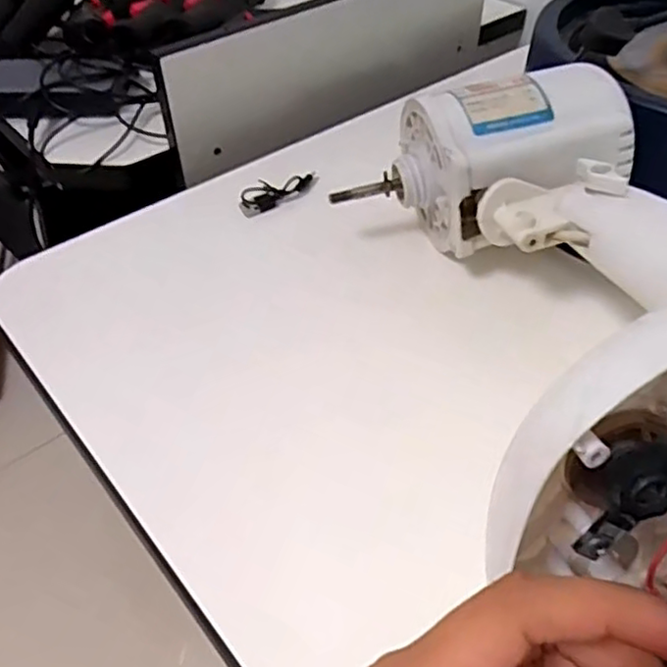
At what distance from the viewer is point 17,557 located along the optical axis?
47.91 inches

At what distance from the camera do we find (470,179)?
39.6 cm

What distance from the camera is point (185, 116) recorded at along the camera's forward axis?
563 millimetres

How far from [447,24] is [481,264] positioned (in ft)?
1.25

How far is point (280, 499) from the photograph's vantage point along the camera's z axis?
1.646ft

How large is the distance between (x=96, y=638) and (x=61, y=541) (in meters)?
0.20

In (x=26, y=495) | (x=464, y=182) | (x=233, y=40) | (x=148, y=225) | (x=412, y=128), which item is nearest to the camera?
(x=464, y=182)

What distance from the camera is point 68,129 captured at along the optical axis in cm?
59.5

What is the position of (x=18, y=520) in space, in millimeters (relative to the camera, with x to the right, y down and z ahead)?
(-577, 342, 1208)

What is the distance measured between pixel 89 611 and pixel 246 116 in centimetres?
106.3

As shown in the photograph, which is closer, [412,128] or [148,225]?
[412,128]

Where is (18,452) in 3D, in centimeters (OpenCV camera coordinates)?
(-58.4, 22.1, 122.3)

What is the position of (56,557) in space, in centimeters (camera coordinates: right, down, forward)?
(-52.1, 42.2, 124.2)

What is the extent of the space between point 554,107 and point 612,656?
343 millimetres

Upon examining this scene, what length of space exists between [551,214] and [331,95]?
14.27 inches

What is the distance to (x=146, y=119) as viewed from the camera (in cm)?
61.7

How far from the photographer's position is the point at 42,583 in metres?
1.24

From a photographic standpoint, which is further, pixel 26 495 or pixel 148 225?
pixel 26 495

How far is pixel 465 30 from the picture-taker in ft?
2.41

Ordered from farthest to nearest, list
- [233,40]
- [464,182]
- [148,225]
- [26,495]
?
[26,495] → [233,40] → [148,225] → [464,182]

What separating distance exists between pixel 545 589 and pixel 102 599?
131.2 centimetres

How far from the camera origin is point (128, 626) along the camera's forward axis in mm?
1294

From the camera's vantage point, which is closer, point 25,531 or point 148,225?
point 148,225
